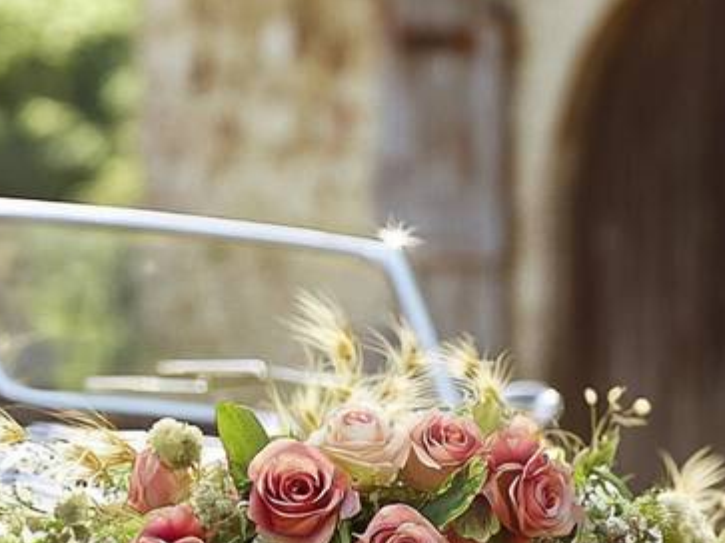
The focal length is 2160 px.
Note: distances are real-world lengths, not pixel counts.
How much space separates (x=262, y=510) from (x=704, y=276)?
6.47 m

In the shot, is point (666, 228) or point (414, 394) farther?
point (666, 228)

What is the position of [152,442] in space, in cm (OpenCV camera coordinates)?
(-22, 18, 229)

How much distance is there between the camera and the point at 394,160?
8562mm

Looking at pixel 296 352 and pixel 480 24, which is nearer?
pixel 296 352

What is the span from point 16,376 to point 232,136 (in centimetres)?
569

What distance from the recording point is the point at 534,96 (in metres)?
8.43

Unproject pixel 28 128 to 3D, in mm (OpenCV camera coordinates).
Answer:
(-3628, -1554, 23449)

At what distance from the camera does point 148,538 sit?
2.18 m

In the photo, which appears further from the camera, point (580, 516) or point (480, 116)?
point (480, 116)

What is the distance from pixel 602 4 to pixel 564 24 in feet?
0.60

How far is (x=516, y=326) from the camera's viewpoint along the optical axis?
852 centimetres

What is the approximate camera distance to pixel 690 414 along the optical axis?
336 inches

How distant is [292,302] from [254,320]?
0.08 meters

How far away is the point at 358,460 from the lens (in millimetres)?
2241

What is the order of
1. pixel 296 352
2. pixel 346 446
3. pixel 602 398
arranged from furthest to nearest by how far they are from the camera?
pixel 602 398 > pixel 296 352 > pixel 346 446

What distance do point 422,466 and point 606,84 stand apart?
632 centimetres

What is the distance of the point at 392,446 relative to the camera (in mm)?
2245

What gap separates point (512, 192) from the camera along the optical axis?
8514 millimetres

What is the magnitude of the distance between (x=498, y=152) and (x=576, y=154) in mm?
301

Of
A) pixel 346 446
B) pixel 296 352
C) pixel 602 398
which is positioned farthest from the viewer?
pixel 602 398

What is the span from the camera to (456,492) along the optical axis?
7.32 feet

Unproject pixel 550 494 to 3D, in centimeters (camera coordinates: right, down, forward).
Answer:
(19, 23, 221)
